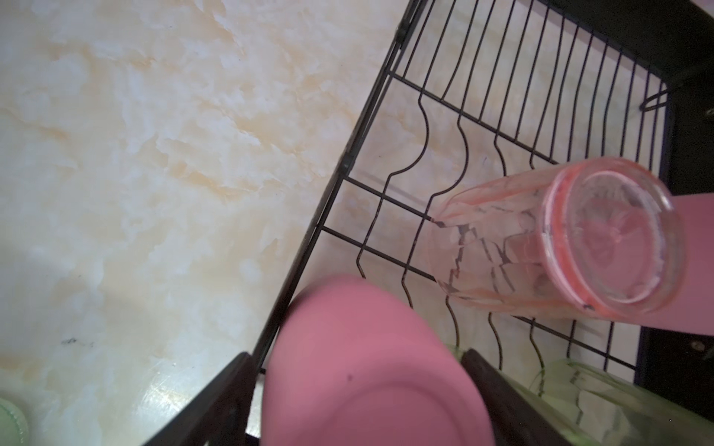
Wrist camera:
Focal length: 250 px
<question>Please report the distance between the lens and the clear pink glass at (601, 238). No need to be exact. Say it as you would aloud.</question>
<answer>Ten centimetres</answer>
